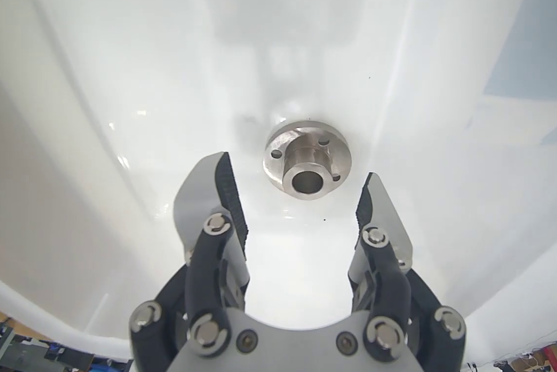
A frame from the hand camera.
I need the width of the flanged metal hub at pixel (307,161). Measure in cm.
5.3

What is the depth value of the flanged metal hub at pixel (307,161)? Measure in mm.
133

